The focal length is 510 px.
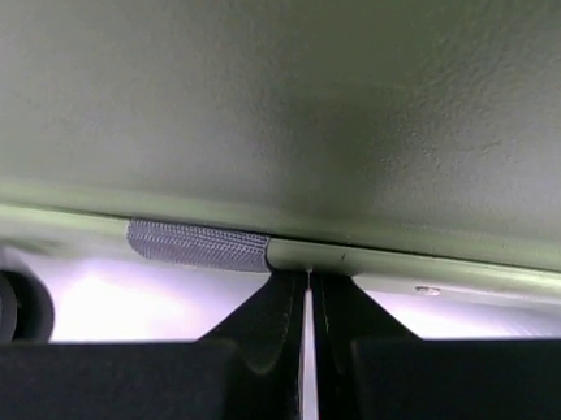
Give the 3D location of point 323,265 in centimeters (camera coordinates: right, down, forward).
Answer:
(1.0, 1.3, 11.8)

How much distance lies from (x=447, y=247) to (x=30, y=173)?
0.093 metres

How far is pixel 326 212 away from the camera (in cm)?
10.8

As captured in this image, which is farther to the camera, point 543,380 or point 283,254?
point 283,254

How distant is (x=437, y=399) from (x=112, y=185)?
94 millimetres

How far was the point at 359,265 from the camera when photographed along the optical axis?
4.65 inches

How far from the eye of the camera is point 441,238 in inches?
4.41

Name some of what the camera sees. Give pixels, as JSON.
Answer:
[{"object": "luggage", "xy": [309, 57]}]

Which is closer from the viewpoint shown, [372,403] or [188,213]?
[372,403]

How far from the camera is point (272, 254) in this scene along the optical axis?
12.0 centimetres

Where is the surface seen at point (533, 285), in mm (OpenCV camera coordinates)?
(59, 18, 116)

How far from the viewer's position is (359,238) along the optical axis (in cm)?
11.8

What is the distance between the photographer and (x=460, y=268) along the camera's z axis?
0.118 meters

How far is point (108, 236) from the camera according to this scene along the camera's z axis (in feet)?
0.409

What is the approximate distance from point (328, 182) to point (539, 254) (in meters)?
0.054

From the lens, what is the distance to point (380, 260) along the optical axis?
0.387 ft

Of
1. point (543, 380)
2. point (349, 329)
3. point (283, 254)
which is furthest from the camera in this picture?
point (283, 254)

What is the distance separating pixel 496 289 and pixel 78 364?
105mm
